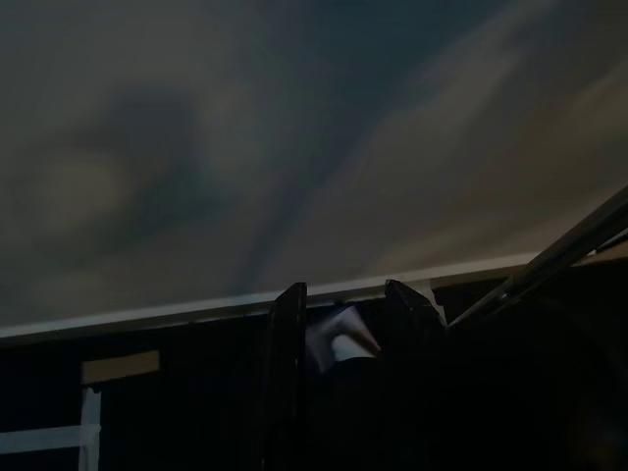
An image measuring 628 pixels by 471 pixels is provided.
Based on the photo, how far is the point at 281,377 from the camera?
0.082m

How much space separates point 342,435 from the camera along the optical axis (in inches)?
3.38

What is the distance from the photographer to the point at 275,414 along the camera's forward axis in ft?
0.243

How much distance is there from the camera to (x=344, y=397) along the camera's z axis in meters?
0.098

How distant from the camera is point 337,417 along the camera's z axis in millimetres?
95

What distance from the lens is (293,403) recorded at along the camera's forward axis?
0.237ft

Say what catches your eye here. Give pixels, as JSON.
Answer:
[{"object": "bluish handle", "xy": [338, 343]}]

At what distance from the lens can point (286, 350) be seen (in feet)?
0.303

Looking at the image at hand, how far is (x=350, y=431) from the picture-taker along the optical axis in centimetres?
8.7
